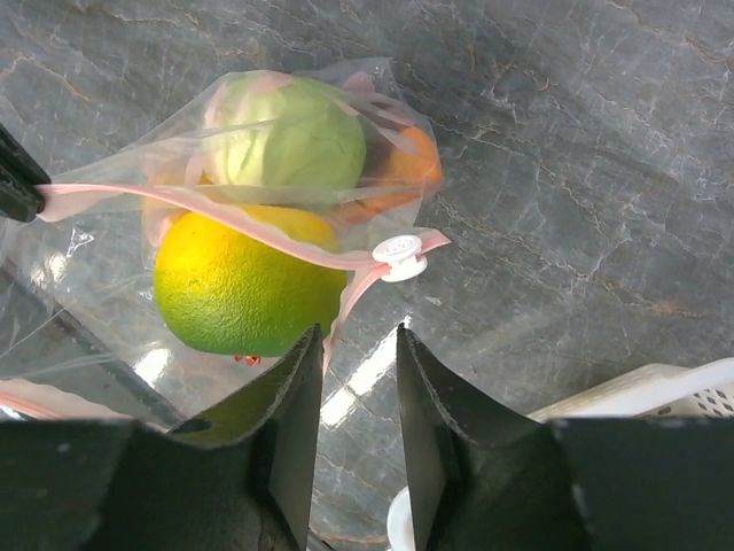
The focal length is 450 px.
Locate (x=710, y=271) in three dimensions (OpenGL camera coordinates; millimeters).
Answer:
(260, 4, -333)

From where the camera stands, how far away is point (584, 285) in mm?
351

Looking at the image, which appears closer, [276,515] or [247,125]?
[276,515]

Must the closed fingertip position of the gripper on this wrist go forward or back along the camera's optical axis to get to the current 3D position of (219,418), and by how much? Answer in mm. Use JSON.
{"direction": "back", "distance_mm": 71}

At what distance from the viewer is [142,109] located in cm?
38.9

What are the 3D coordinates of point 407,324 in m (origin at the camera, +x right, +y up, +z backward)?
(0.036, -0.041, -0.382)

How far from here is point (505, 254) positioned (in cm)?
35.8

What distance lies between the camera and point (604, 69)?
0.321 m

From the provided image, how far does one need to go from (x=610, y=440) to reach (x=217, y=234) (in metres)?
0.147

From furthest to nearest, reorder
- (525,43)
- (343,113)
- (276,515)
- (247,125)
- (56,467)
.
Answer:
(525,43), (343,113), (247,125), (276,515), (56,467)

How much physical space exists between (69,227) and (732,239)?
0.562 meters

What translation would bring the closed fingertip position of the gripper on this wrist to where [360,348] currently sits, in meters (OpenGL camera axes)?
(-0.002, -0.042, -0.245)

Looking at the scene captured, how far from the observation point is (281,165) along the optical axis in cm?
24.1

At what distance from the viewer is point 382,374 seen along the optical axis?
0.395 metres

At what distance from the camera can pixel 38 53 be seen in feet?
1.302

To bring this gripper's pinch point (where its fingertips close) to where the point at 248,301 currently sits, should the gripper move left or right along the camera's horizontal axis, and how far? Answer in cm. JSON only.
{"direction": "left", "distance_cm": 3.9}

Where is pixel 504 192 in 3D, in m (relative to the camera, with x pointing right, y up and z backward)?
(0.109, 0.066, -0.349)

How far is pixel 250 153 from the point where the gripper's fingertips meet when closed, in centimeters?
13.7

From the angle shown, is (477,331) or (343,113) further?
(477,331)

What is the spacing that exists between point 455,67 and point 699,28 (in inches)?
6.50

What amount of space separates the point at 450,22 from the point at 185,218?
0.889 ft

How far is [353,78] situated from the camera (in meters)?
0.353

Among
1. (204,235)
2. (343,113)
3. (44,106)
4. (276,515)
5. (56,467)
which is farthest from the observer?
(44,106)

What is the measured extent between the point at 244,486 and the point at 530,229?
0.337 meters

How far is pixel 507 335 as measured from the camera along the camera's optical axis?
1.210 feet

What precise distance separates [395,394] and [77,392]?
328mm

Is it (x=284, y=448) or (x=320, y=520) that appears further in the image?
(x=320, y=520)
